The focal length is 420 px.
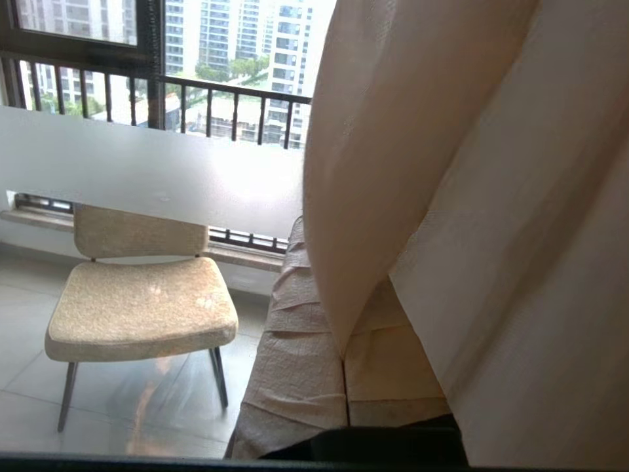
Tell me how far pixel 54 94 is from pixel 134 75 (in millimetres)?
408

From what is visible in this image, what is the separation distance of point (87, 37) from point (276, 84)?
33.51 inches

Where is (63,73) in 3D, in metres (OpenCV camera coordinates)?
(-1.112, -0.719, 1.846)

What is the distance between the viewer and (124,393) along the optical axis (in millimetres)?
1494

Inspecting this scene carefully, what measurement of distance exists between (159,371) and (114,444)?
31.4 centimetres

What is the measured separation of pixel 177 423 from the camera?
1422 millimetres

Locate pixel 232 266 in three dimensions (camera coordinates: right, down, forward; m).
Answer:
(-0.356, 0.138, 1.846)

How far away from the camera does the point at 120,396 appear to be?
1.475m

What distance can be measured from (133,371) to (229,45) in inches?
52.59

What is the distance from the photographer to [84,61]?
71.83 inches

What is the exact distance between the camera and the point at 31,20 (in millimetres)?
1786

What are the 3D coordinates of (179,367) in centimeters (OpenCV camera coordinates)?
(-52.1, 51.3, 162.7)

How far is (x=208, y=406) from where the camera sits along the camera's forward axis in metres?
1.497

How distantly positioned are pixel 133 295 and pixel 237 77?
974 millimetres

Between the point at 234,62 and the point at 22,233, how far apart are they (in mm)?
1287

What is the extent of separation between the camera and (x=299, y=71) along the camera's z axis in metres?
1.719

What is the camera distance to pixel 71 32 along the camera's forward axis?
1.790 metres

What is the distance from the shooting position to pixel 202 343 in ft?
4.245
